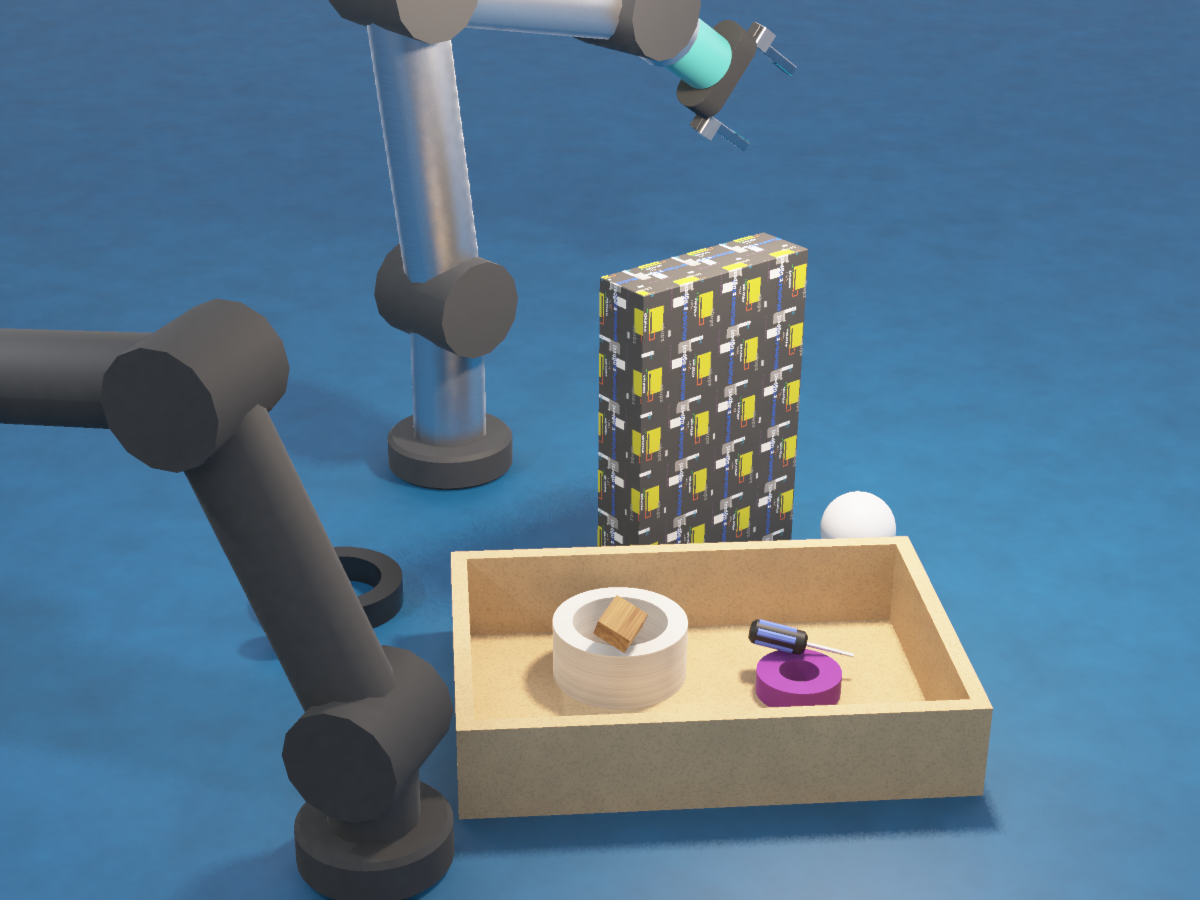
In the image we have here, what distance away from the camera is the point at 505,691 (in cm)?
148.4

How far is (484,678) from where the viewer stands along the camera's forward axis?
1.501 meters

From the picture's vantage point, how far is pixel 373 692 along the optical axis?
1.221 m

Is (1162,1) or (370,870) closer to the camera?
(370,870)

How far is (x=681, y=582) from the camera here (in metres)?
1.557

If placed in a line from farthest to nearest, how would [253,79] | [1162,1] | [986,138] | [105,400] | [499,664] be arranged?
[1162,1] → [253,79] → [986,138] → [499,664] → [105,400]

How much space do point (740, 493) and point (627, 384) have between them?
6.90 inches

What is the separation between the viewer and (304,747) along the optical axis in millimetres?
1219

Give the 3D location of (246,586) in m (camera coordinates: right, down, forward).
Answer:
(-0.225, 0.087, 1.202)

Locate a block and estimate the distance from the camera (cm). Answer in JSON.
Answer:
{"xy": [620, 623], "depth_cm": 143.6}

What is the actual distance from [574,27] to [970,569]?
0.615m

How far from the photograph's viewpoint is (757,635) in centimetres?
148.9

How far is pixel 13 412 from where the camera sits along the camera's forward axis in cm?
120.8

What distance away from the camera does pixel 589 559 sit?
60.62 inches

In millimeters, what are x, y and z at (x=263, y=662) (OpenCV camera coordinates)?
(-272, 172, 1525)

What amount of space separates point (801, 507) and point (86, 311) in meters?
0.938

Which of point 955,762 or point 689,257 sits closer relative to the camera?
point 955,762

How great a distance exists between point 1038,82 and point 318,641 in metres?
2.355
